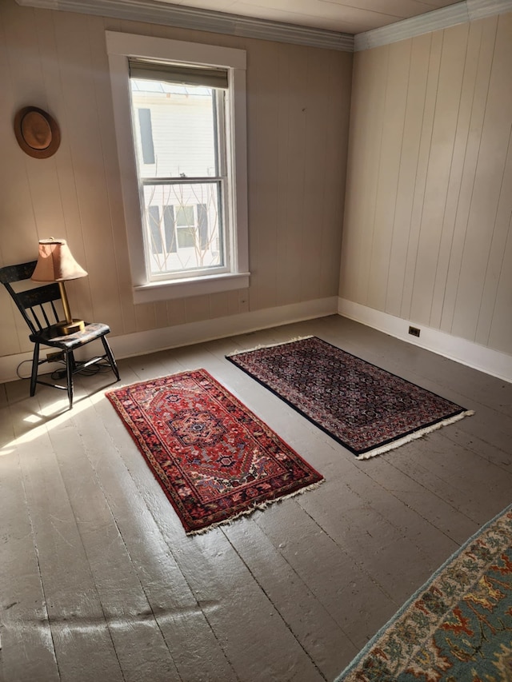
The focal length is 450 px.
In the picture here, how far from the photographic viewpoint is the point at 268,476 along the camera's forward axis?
92.0 inches

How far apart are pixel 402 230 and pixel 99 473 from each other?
316 centimetres

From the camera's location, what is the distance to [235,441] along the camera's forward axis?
104 inches

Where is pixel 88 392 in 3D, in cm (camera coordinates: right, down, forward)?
(-120, 37, 323)

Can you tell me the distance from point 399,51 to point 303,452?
334cm

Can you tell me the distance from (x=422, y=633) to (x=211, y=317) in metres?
3.04

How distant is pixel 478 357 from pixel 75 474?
2.99 m

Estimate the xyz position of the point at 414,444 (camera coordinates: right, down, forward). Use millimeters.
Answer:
(914, 598, 2602)

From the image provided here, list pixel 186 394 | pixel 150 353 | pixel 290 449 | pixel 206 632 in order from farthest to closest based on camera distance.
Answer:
1. pixel 150 353
2. pixel 186 394
3. pixel 290 449
4. pixel 206 632

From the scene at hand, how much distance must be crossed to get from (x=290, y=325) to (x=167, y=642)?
3311 mm

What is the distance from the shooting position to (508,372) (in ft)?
11.0

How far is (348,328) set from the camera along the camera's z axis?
4.48m

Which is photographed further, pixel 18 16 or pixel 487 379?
pixel 487 379

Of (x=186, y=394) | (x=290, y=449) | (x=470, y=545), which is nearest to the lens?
(x=470, y=545)

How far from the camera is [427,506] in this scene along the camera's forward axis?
2.12 metres

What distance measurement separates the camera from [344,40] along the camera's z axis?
398 cm

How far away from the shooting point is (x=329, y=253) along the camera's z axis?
4.64 m

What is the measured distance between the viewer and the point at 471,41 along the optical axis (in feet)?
10.5

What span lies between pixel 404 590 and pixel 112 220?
3.04m

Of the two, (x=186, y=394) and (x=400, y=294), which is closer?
(x=186, y=394)

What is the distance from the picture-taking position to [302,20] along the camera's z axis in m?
3.55

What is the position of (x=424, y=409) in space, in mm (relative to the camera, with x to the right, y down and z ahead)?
(1102, 450, 2959)

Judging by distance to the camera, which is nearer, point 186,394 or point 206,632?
point 206,632
